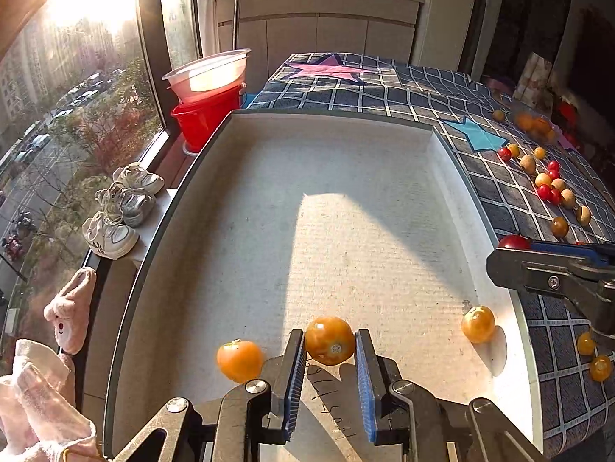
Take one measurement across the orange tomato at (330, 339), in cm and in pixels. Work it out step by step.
True span ≈ 2.3 cm
Edges: (330, 316), (330, 366)
Apparent span = 366 − 316 = 50 px
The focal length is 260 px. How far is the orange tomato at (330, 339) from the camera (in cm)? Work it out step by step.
Distance = focal length × true span ÷ apparent span = 260 × 2.3 ÷ 50 = 12.0 cm
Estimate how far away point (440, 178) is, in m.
0.21
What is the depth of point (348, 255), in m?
0.17
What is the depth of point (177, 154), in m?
1.01
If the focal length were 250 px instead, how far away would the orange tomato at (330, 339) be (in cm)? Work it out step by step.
Distance = focal length × true span ÷ apparent span = 250 × 2.3 ÷ 50 = 11.5 cm
